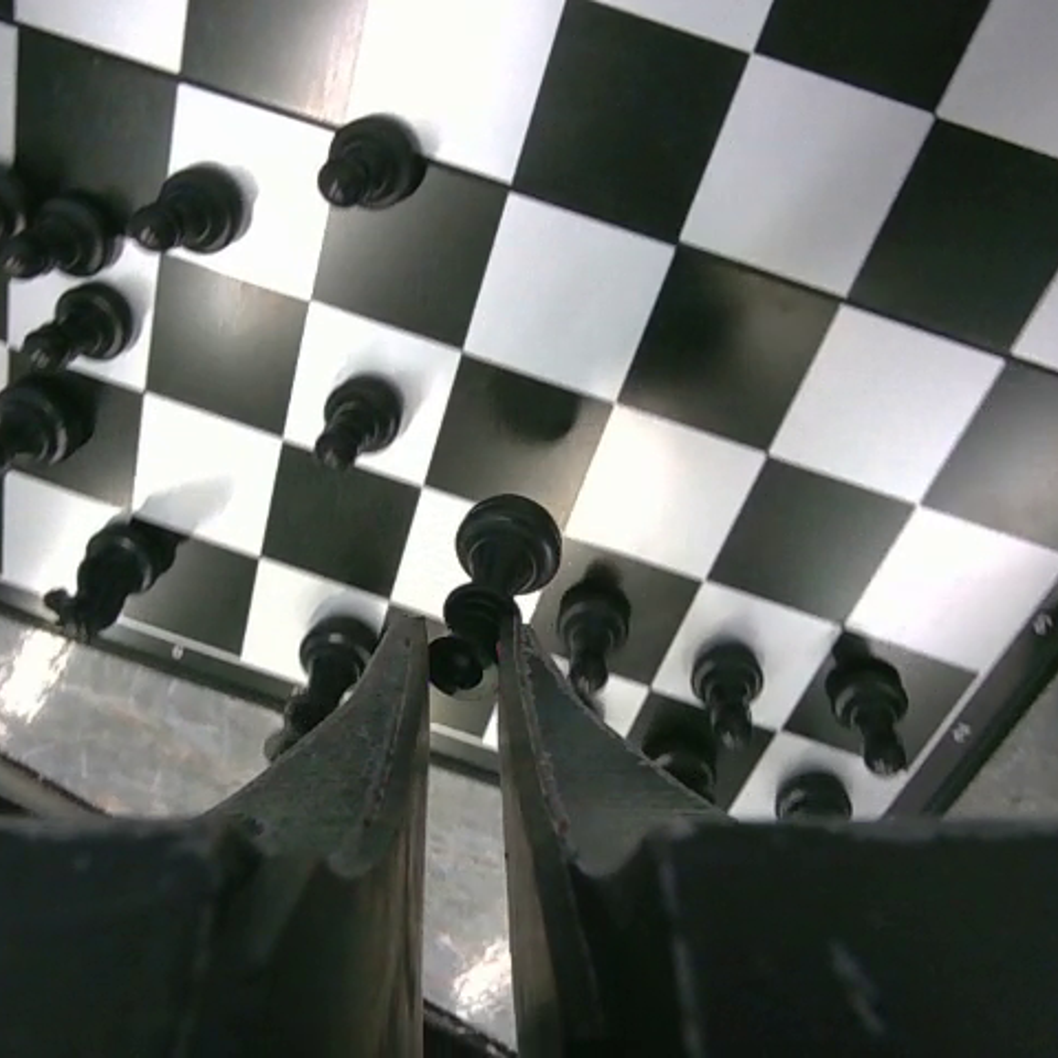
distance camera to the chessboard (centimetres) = 16.9
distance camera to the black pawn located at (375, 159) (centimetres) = 16.4
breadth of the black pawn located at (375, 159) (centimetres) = 1.5
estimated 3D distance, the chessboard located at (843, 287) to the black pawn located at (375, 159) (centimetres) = 8.6
